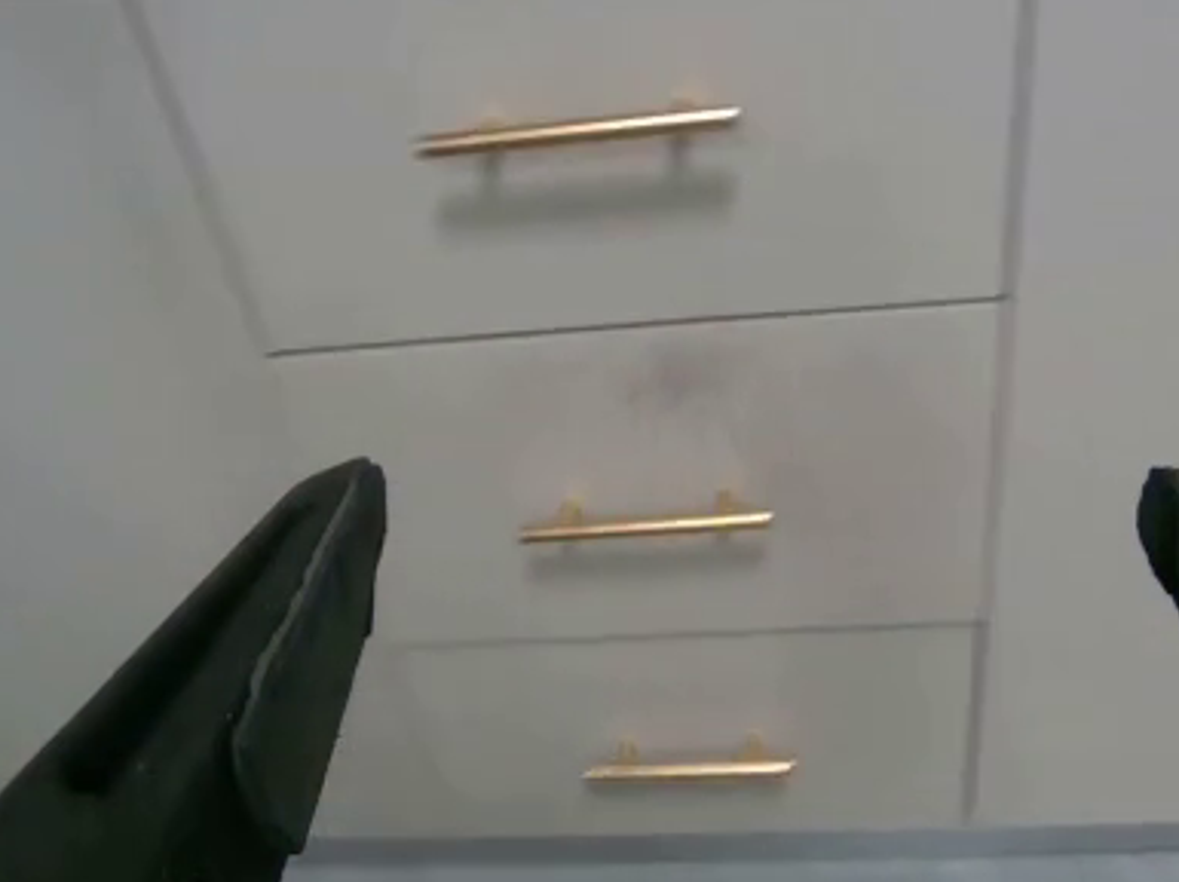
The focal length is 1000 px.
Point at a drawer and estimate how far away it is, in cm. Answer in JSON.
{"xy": [819, 209], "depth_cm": 48.6}
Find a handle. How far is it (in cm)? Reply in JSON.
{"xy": [617, 127], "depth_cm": 45.6}
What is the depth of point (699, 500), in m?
0.598
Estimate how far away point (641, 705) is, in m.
0.711
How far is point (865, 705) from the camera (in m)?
0.695
